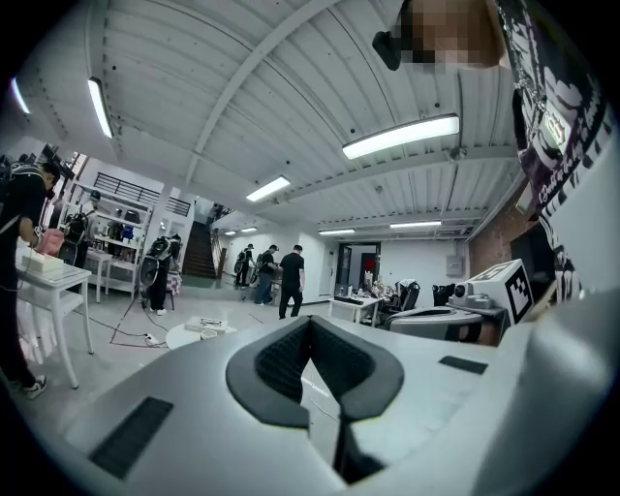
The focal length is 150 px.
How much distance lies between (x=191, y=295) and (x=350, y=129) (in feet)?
15.124

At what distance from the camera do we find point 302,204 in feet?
12.366

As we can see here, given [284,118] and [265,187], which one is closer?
[284,118]

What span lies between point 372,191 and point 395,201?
641 millimetres

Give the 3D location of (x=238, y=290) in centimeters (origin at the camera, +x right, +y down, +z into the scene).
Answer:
(-199.7, 130.3, 395.8)

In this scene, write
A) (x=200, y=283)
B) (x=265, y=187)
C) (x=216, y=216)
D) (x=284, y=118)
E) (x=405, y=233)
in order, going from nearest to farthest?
(x=284, y=118) < (x=265, y=187) < (x=200, y=283) < (x=405, y=233) < (x=216, y=216)

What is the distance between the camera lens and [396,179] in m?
2.170

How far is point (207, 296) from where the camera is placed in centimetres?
330.8

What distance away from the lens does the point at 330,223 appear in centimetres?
471.4

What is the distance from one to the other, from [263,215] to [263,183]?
1.745 m

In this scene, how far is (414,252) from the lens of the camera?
415.8 centimetres

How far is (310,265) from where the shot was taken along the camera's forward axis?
485.4 cm

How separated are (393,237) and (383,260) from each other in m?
0.839

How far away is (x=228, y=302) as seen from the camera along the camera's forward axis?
3454 millimetres

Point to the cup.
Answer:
[208, 334]

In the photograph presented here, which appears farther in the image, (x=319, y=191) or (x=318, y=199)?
(x=318, y=199)

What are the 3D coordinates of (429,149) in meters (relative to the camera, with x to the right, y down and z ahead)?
(1.615, -1.270, 1.382)

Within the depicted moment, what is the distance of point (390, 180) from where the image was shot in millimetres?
2228
